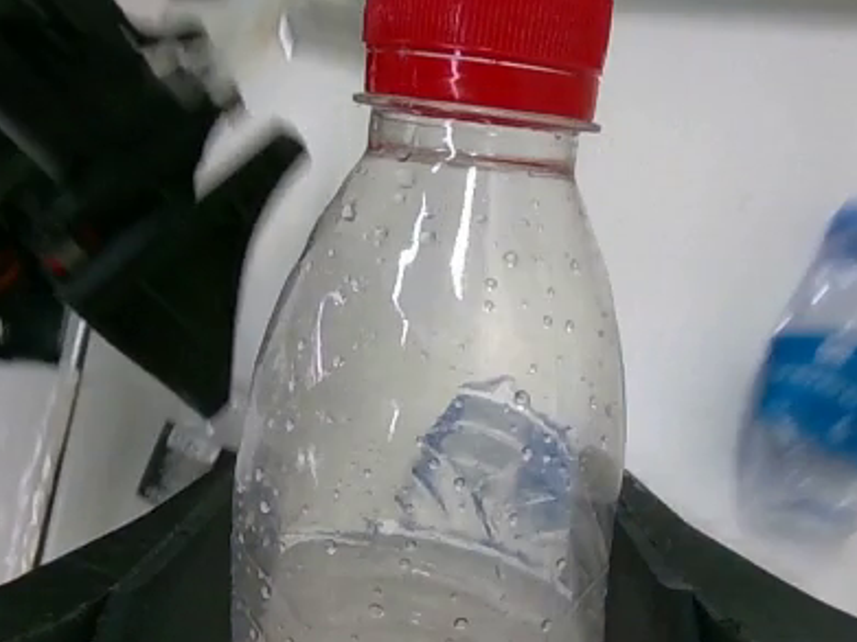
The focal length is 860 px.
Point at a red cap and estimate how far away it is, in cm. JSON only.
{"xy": [489, 25], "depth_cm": 10.0}
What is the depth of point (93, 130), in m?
0.300
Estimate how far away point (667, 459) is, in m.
0.507
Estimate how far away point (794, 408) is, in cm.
46.1
